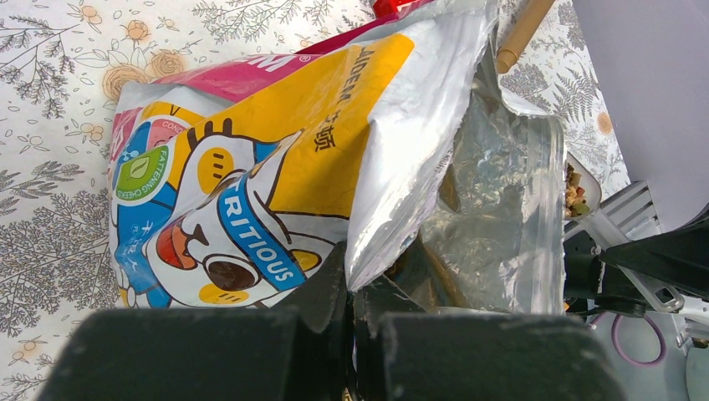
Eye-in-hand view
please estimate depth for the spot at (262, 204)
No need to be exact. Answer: about 0.14 metres
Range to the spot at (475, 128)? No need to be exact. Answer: about 0.23 metres
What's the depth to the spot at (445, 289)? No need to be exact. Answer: about 0.22 metres
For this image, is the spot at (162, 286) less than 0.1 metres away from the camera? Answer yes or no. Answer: no
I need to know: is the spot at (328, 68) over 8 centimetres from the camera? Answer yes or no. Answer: yes
